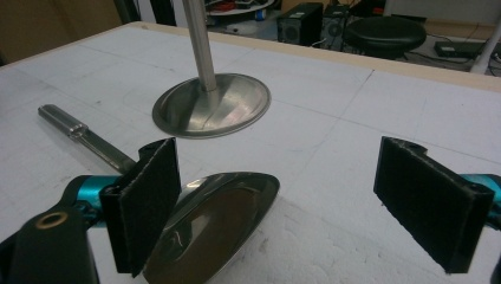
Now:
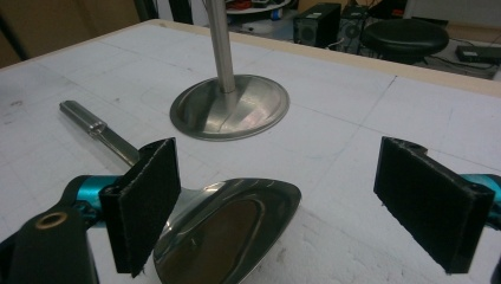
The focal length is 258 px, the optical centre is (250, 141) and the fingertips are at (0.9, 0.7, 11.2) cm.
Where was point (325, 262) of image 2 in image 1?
[306, 249]
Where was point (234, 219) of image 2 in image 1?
[217, 213]
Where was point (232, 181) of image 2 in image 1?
[213, 176]
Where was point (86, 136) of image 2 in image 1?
[67, 139]
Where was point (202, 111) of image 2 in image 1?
[185, 110]
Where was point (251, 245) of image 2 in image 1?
[232, 237]
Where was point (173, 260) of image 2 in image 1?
[155, 255]
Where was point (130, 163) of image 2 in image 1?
[112, 164]
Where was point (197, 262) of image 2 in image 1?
[181, 256]
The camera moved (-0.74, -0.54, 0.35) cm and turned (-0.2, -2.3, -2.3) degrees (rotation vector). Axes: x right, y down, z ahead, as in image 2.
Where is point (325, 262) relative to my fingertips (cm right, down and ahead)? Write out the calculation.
Same point in image 1: (306, 249)
Lens distortion: small
Corrected for the turn = (306, 249) rotated by (0.2, 2.3, 2.3) degrees = (312, 251)
Disparity in x = 312 - 325 = -13 px
Pixels from centre = 312 - 250 = 62 px
Depth = (focal length · move right - pixels from centre · move ahead) / disparity = (258 · (-0.74) - 62 · 0.35) / (-13) = (-190.92 - 21.7) / (-13) = -212.62 / (-13) = 16.4 cm
Right of the camera = (x - centre x) · depth / focal length = (325 - 250) · 16.4 / 258 = 4.8 cm
Down from the camera = (y - centre y) · depth / focal length = (262 - 141) · 16.4 / 258 = 7.7 cm
Offset = (right, down, depth) - fingertips = (4.8, 7.7, 16.4) - (0.9, 0.7, 11.2) = (3.9, 7.0, 5.2) cm
Would the fingertips close on that exact spot? no
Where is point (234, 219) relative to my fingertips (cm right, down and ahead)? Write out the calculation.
Same point in image 1: (217, 213)
Lens distortion: small
Corrected for the turn = (217, 213) rotated by (0.2, 2.3, 2.3) degrees = (225, 211)
Disparity in x = 225 - 234 = -9 px, too small to triangulate
Depth ≈ 18.2 cm
Right of the camera = (x - centre x) · depth / focal length = (234 - 250) · 18.2 / 258 = -1.1 cm
Down from the camera = (y - centre y) · depth / focal length = (219 - 141) · 18.2 / 258 = 5.5 cm
Offset = (right, down, depth) - fingertips = (-1.1, 5.5, 18.2) - (0.9, 0.7, 11.2) = (-2.0, 4.8, 7.0) cm
Would the fingertips close on that exact spot? no
